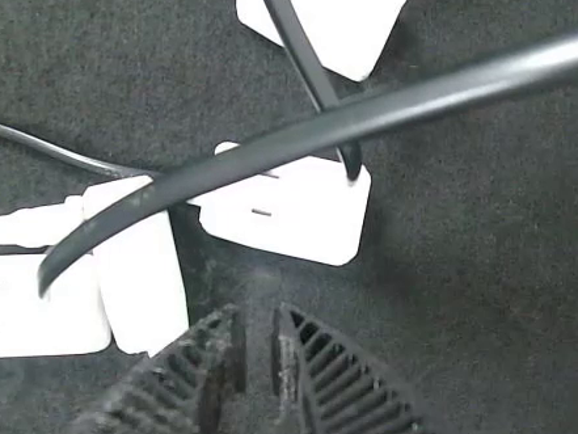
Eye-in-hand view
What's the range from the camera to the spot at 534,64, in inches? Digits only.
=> 2.7
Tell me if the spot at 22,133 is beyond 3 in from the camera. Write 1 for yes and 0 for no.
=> 1
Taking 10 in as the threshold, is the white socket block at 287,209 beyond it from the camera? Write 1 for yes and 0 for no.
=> 0
